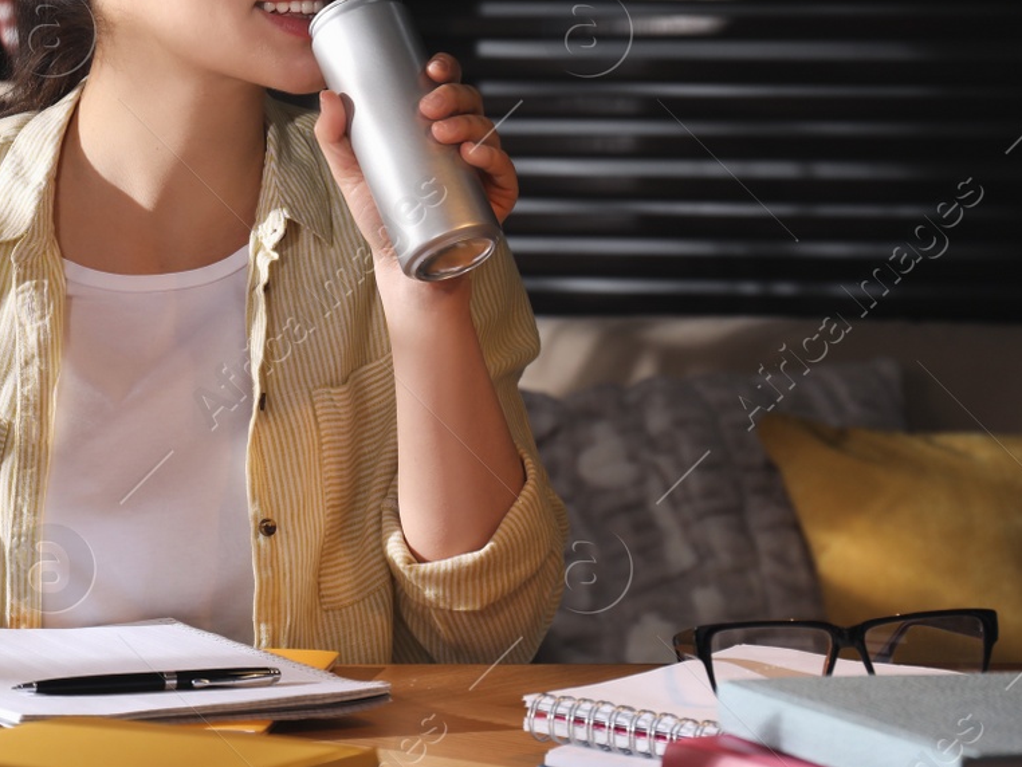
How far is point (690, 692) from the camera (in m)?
1.050
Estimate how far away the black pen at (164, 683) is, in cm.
113.1
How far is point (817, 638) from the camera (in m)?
1.057
